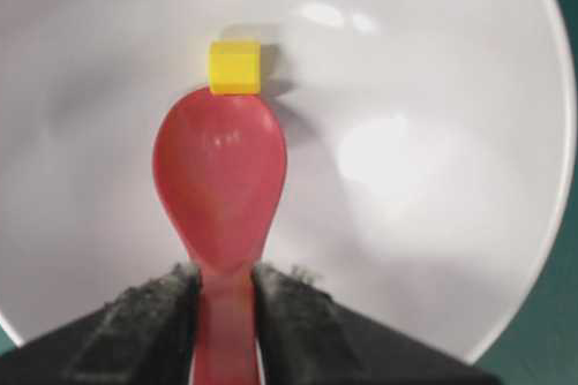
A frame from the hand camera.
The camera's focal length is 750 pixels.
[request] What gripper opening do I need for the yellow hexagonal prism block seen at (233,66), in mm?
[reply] Probably around 14 mm.
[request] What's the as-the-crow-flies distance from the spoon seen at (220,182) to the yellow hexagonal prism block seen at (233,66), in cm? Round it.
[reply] I get 3 cm.
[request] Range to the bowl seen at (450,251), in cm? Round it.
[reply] It's 20 cm away.
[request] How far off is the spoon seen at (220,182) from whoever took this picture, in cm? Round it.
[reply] Estimated at 19 cm.
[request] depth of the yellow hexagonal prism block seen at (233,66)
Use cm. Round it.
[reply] Around 20 cm.
